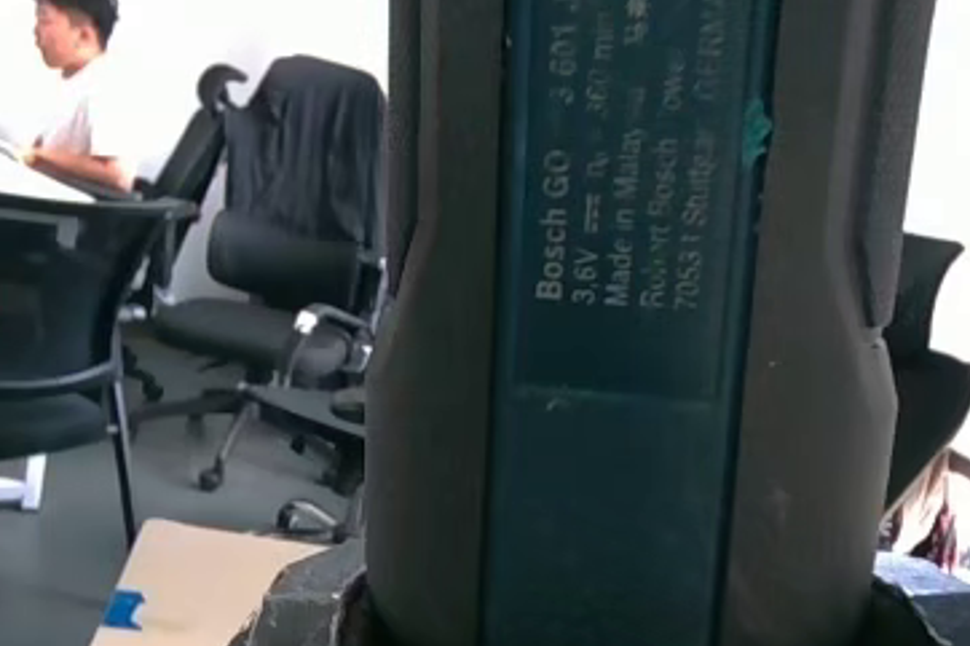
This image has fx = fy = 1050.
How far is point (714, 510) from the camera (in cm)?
6.6
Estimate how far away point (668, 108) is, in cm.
6.0
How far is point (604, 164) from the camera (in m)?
0.061
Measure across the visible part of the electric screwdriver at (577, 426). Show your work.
Physical span ≈ 3.5 cm
Endpoints: (374, 417), (890, 440)
Apparent span = sqrt((890 - 374)^2 + (440 - 417)^2) = 517 px
